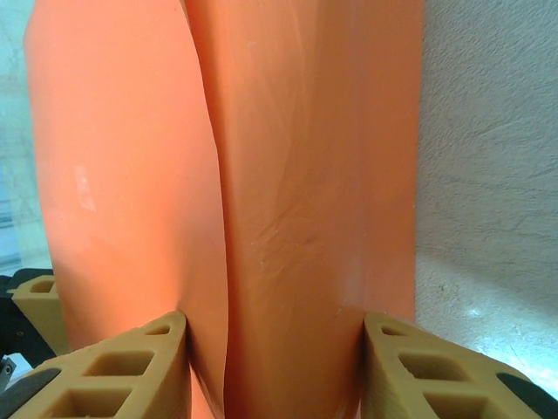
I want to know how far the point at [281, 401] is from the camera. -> Somewhere near 7.1 centimeters.
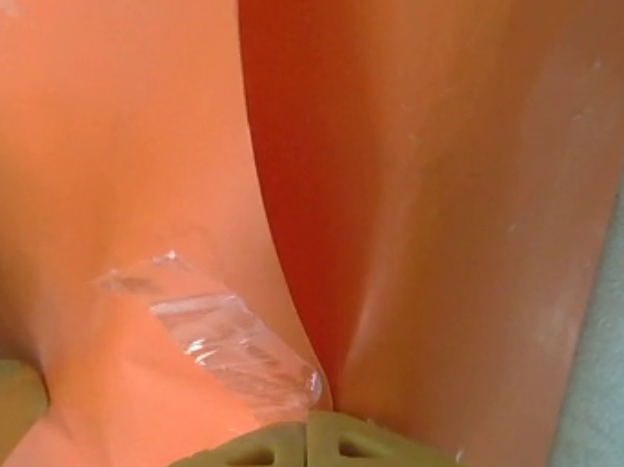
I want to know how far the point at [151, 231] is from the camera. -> Somewhere near 13.1 centimeters.
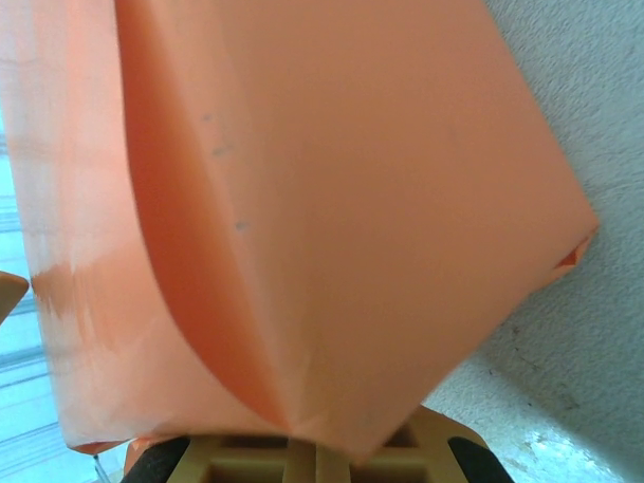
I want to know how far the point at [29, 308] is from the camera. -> Somewhere near 57.9 centimeters.
